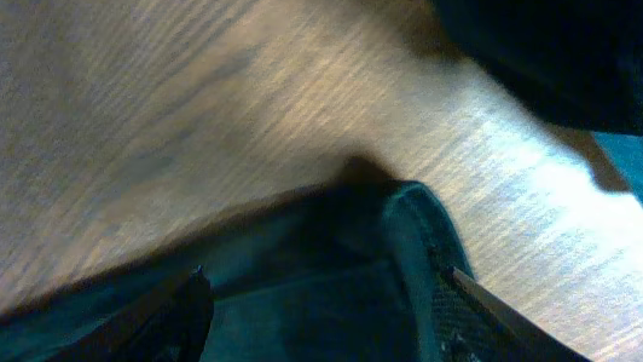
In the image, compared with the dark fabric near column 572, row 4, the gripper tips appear lower.
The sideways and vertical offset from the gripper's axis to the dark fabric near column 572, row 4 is 0.041m to the right and 0.065m up.
